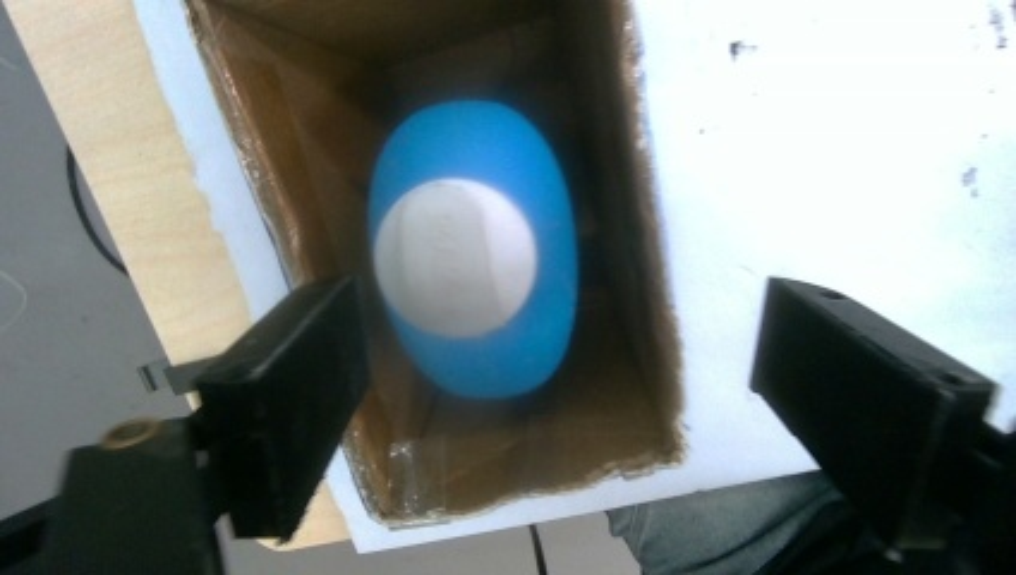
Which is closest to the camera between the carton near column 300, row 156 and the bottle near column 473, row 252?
the bottle

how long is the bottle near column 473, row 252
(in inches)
3.0 inches

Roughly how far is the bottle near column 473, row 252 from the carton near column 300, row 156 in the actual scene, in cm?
8.0 centimetres

